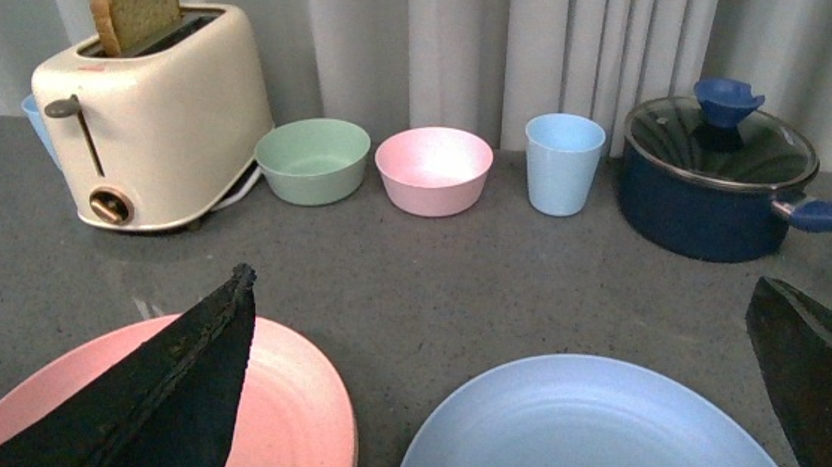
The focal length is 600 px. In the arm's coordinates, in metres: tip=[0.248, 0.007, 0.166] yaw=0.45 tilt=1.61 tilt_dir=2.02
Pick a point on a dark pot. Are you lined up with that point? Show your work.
Dark pot: at (714, 175)
Where the gripper would land, going straight down: below the picture
Offset right in the picture ≈ 0.203 m
Offset up in the picture ≈ 0.346 m
Picture right, in the arm's axes = (cos(yaw), sin(yaw)) = (cos(0.45), sin(0.45)) = (0.900, 0.435)
Picture up, in the arm's axes = (-sin(yaw), cos(yaw)) = (-0.435, 0.900)
Move = offset right × picture right + offset up × picture up = 0.203 × (0.900, 0.435) + 0.346 × (-0.435, 0.900) = (0.032, 0.400) m
New position = tip + move = (0.248, 0.007) + (0.032, 0.400) = (0.280, 0.407) m
Length of the move = √(0.032² + 0.400²) = 0.401 m
Lined up (within 0.02 m)? 0.401 ≥ 0.02, so no
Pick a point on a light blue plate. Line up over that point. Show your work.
Light blue plate: at (553, 433)
Where the gripper would land, going straight down: below the picture
Offset right in the picture ≈ 0.050 m
Offset up in the picture ≈ 0.170 m
Picture right, in the arm's axes = (cos(yaw), sin(yaw)) = (cos(0.45), sin(0.45)) = (0.900, 0.435)
Picture up, in the arm's axes = (-sin(yaw), cos(yaw)) = (-0.435, 0.900)
Move = offset right × picture right + offset up × picture up = 0.050 × (0.900, 0.435) + 0.170 × (-0.435, 0.900) = (-0.029, 0.175) m
New position = tip + move = (0.248, 0.007) + (-0.029, 0.175) = (0.219, 0.182) m
Length of the move = √((-0.029)² + 0.175²) = 0.177 m
Lined up before moving (within 0.02 m)? 0.177 ≥ 0.02, so no
